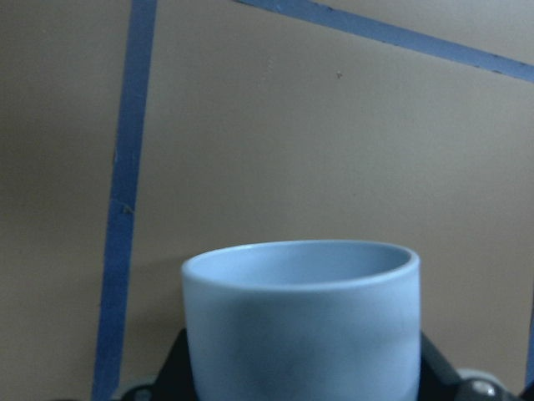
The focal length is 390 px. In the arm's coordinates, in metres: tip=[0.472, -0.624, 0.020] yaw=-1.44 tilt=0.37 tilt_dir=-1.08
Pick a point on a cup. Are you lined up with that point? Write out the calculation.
Cup: pixel (294, 321)
Going straight down, the gripper lands at: (297, 341)
Gap right in the picture ~ -0.022 m
Gap up in the picture ~ 0.023 m
Picture right, in the arm's axes = (cos(yaw), sin(yaw)) = (cos(-1.44), sin(-1.44)) = (0.130, -0.991)
Picture up, in the arm's axes = (-sin(yaw), cos(yaw)) = (0.991, 0.130)
Move = gap right * picture right + gap up * picture up = -0.022 * (0.130, -0.991) + 0.023 * (0.991, 0.130) = (0.020, 0.025) m
Goal = tip + move = (0.472, -0.624) + (0.020, 0.025) = (0.492, -0.599) m
Distance to move = sqrt(0.020**2 + 0.025**2) = 0.032 m
Lined up (within 0.02 m)? 0.032 >= 0.02, so no
